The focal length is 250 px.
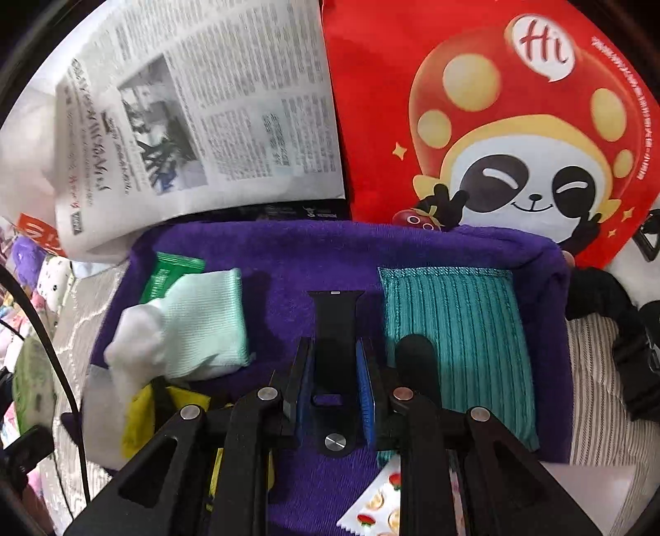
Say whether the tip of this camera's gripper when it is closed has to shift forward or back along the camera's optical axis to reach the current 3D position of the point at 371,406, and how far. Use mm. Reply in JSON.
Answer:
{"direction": "back", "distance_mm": 54}

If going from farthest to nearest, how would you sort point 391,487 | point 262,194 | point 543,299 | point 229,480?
point 262,194 > point 543,299 > point 391,487 > point 229,480

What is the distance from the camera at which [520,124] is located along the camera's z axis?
7.8 cm

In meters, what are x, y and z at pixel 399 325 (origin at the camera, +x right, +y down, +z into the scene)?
(0.034, 0.024, 0.131)

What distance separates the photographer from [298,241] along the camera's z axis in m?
0.162

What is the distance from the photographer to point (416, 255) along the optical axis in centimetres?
14.7

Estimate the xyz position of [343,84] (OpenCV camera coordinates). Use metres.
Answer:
(0.004, -0.093, 0.094)

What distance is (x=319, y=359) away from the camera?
0.394 ft

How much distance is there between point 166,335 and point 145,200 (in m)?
0.119

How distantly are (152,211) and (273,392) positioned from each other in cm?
18.6

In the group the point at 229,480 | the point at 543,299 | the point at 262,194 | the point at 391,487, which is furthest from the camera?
the point at 262,194

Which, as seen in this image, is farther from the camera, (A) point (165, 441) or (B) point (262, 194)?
(B) point (262, 194)

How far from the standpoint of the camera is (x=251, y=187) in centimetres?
15.4

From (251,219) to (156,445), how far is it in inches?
6.11

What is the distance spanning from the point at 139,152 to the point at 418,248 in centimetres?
21.7

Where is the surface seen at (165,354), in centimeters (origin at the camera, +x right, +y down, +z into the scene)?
(-10.4, 4.5, 12.5)

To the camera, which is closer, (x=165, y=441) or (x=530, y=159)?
(x=165, y=441)

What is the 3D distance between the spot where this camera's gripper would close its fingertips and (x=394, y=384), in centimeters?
4.8

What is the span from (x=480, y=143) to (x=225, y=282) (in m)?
0.172

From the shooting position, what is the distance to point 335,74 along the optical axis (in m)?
0.091

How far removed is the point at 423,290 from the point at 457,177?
0.067 meters

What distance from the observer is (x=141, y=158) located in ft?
0.450

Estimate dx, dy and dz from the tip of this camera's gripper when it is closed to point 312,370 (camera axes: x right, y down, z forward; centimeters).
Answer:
(-1.1, 0.3, -2.4)

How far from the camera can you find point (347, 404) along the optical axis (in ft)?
0.351

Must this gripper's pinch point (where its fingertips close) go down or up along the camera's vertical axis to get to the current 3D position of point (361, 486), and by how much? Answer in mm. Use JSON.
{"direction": "down", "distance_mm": 74}

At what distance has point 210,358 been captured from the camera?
131 mm
